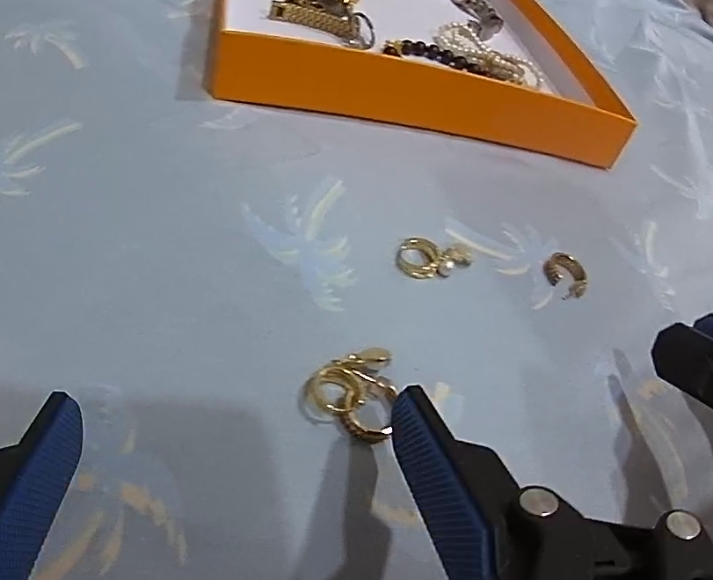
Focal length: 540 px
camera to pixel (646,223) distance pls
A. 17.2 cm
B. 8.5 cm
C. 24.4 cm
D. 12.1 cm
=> C. 24.4 cm
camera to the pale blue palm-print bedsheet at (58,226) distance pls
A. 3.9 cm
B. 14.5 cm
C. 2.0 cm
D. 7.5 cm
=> B. 14.5 cm
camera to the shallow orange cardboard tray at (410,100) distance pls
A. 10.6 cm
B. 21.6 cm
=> B. 21.6 cm
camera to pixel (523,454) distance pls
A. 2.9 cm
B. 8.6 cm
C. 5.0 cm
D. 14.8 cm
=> D. 14.8 cm
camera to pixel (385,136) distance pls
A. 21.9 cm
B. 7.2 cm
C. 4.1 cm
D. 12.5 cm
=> A. 21.9 cm
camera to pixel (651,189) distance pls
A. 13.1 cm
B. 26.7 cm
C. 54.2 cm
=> B. 26.7 cm
